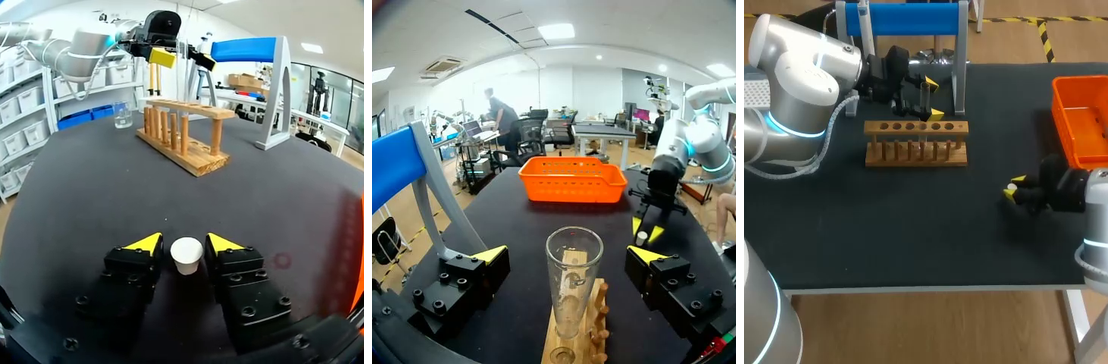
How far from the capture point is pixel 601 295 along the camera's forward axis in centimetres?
15.6

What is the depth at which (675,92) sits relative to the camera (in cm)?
379.6

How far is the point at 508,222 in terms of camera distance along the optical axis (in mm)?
385

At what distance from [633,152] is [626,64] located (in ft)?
9.100

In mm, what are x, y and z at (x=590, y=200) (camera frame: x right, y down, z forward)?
(99, 51, 435)

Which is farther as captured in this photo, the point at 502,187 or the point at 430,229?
the point at 502,187

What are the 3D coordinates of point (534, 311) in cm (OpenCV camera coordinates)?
(-3.4, 19.6, 18.6)

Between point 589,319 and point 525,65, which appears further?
point 525,65

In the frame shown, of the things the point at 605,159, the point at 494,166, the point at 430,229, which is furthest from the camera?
the point at 494,166

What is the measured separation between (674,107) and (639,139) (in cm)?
289.7

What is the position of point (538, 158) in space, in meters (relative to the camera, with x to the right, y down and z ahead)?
(-0.053, -0.081, 0.541)

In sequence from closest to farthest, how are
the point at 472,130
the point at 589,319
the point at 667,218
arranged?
the point at 589,319 < the point at 667,218 < the point at 472,130

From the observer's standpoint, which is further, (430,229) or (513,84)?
(513,84)

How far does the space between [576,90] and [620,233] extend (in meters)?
5.134

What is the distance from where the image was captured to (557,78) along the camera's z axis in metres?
4.340

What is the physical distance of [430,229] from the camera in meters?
0.226

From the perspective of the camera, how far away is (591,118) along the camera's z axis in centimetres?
347.2

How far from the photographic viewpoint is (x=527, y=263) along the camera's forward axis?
0.901 feet

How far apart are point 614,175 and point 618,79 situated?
5.176 m

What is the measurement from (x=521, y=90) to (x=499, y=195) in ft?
17.225

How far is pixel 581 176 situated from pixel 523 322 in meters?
0.337

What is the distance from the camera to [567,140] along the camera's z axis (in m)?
2.483

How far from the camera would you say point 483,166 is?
2.394m
